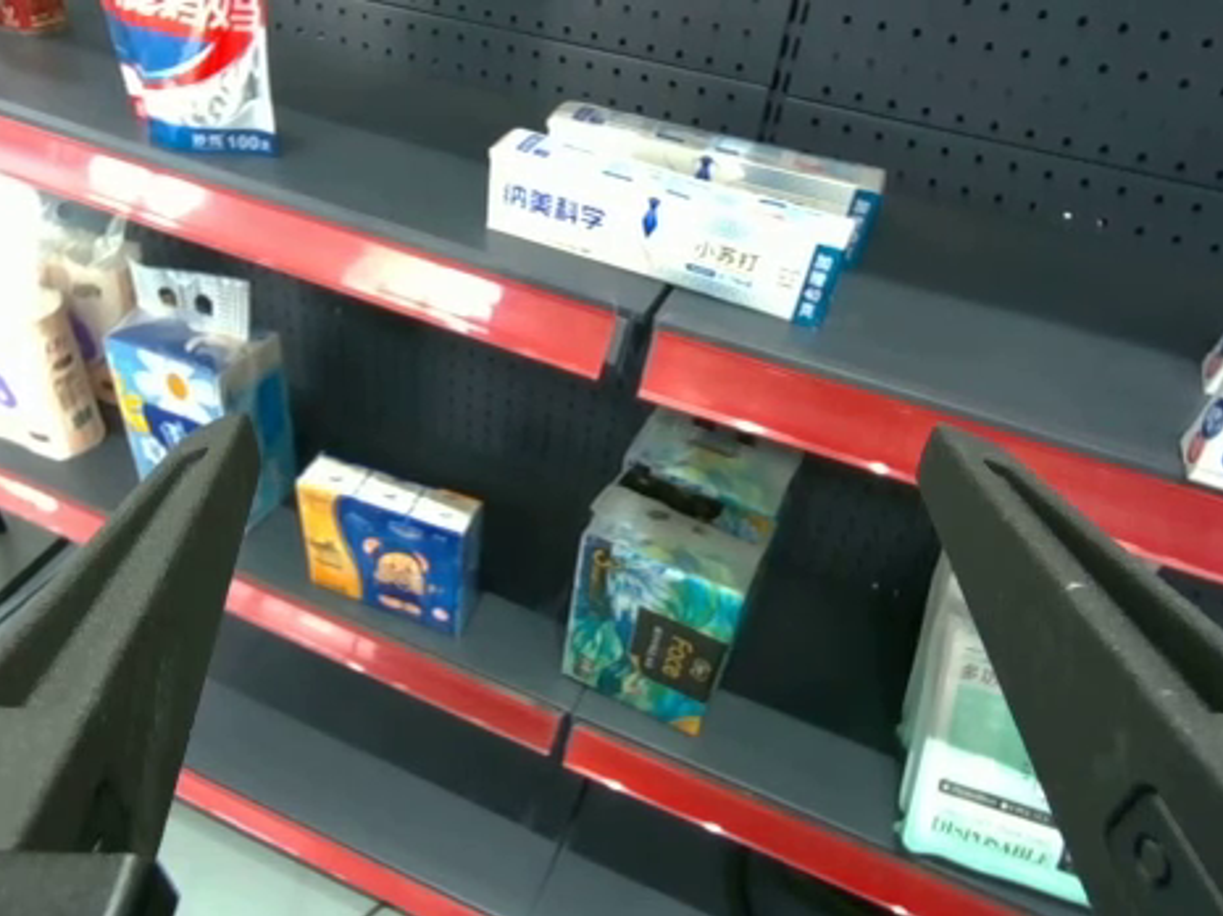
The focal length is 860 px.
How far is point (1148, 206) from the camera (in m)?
0.611
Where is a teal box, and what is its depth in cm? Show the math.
Location: (190, 377)
Edges: (127, 433), (288, 406)
Size in pixels = √((288 - 127)² + (433 - 406)²) = 163 px
True size ≈ 15.7 cm
Distance = focal length × true size / size in pixels = 860 × 15.7 / 163 = 82.8 cm
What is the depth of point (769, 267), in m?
0.498
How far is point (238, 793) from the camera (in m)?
1.049
